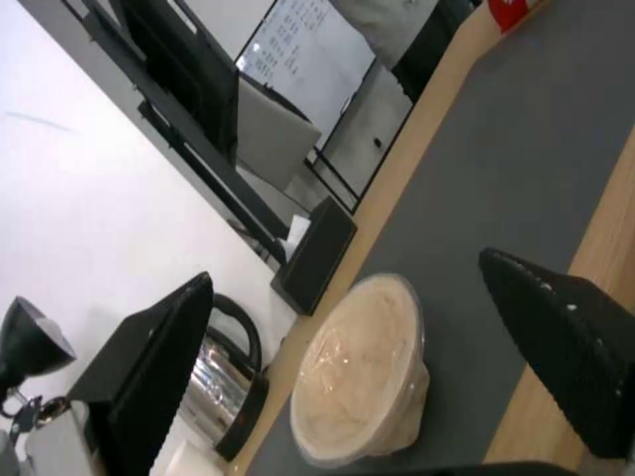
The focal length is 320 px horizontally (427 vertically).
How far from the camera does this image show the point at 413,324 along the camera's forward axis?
251mm

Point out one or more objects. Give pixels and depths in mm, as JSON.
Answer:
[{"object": "bowl", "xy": [361, 370], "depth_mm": 337}]

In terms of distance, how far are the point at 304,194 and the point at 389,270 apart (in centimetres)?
272.8

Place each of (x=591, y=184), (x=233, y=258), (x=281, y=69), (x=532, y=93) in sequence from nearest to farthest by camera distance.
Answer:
(x=591, y=184)
(x=532, y=93)
(x=233, y=258)
(x=281, y=69)

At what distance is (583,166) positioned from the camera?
283 mm

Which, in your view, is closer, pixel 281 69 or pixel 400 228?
pixel 400 228

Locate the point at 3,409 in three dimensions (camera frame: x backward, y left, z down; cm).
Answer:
(-49.6, 49.3, 19.6)

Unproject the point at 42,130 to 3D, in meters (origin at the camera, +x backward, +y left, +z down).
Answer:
(-0.684, 0.600, -0.182)

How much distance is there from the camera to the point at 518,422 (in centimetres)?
21.4

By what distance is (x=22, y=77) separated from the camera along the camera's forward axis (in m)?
0.678

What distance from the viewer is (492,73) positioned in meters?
0.572

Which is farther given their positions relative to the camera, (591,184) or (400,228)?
(400,228)

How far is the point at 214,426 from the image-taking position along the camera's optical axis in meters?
0.621

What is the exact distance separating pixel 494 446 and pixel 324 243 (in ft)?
1.783

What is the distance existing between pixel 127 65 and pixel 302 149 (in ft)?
3.841

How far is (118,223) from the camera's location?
0.718m

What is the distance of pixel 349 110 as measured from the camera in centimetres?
330.6

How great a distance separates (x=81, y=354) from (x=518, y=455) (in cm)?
81.2
